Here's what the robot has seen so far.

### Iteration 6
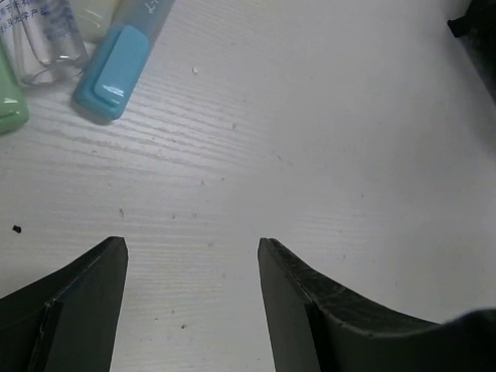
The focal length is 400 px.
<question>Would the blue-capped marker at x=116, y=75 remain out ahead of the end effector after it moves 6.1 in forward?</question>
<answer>Nope</answer>

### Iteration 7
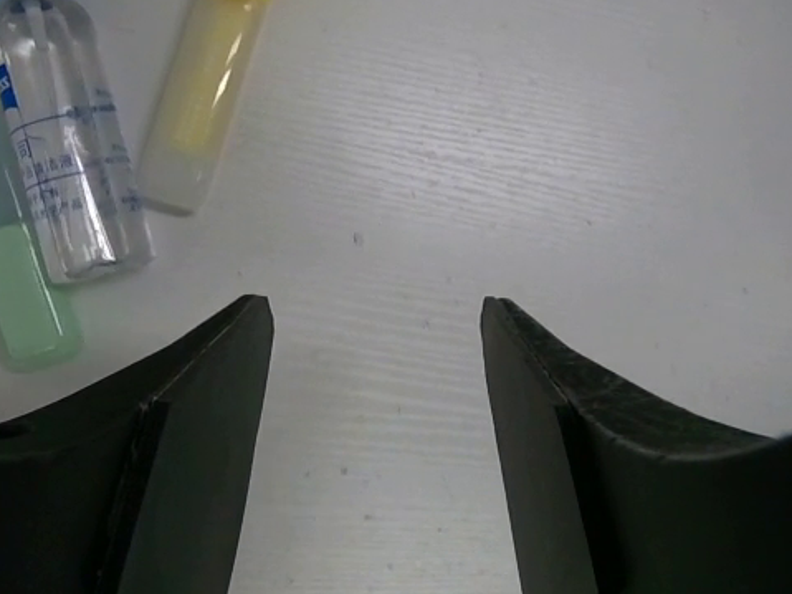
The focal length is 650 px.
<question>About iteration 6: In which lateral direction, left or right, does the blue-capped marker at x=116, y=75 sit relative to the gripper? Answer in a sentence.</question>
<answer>The lateral correction needed for the blue-capped marker at x=116, y=75 is to the left.</answer>
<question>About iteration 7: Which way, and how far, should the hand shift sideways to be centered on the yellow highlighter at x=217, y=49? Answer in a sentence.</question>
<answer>The side offset from the fingertips to the yellow highlighter at x=217, y=49 works out to 2.2 in left.</answer>
